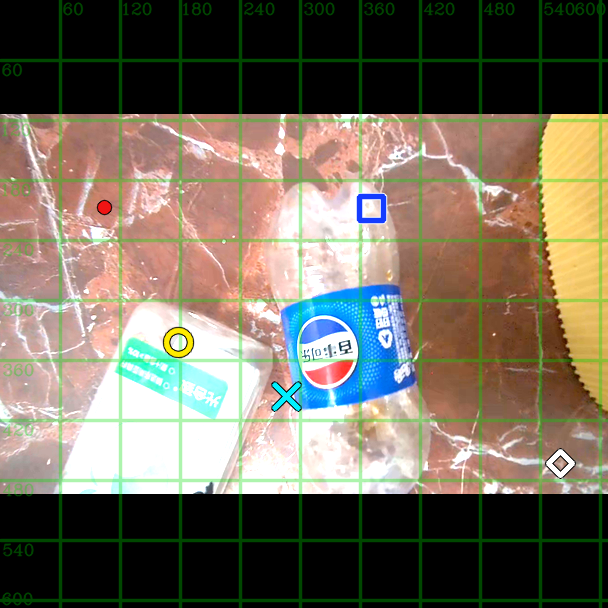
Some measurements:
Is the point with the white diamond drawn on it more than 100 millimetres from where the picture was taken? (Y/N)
Y

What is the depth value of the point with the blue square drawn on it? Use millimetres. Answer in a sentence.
I'd estimate 130 millimetres.

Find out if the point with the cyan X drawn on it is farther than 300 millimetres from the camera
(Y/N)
N

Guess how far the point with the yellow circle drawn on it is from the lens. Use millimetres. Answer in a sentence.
That's 151 millimetres.

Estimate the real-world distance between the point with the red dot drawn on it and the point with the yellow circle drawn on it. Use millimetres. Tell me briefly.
Around 113 millimetres, point to point.

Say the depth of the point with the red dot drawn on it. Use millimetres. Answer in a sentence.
The camera is 213 millimetres from the point with the red dot drawn on it.

